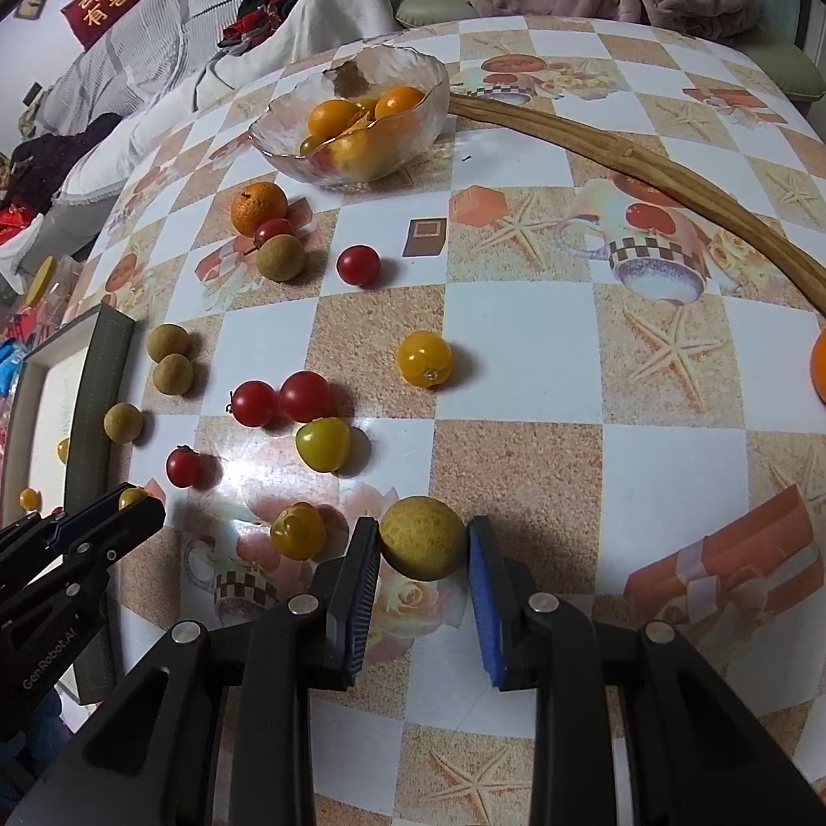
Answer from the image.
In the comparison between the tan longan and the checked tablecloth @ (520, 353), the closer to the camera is the tan longan.
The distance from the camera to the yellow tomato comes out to 14 centimetres.
